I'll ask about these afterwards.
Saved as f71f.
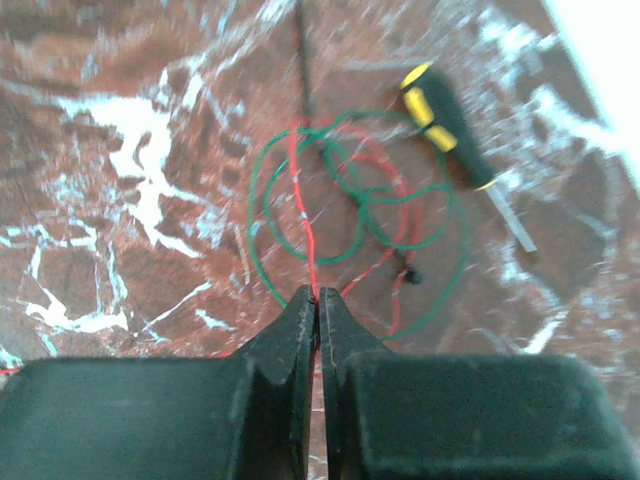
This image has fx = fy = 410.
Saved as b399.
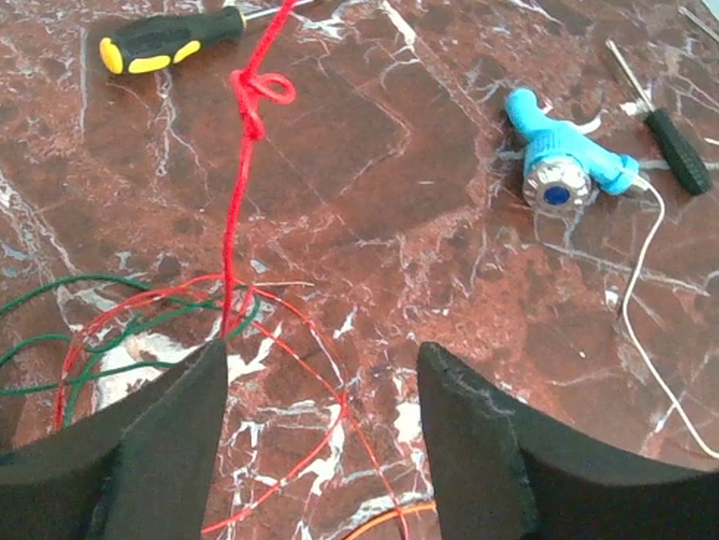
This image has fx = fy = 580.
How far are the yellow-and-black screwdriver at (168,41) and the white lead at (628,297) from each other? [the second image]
around 313 millimeters
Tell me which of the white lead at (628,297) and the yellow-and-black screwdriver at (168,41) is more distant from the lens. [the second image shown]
the white lead
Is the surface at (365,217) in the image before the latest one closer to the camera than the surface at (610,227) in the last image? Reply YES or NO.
YES
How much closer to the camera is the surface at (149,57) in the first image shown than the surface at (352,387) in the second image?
78 millimeters
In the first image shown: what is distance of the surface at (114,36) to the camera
around 193 millimeters
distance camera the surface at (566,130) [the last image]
around 375 millimeters
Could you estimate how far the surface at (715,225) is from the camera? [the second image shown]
around 444 millimeters
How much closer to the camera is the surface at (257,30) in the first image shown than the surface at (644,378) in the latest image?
138 millimeters
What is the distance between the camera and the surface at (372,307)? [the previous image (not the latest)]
around 238 millimeters
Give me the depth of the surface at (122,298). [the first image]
around 193 millimeters
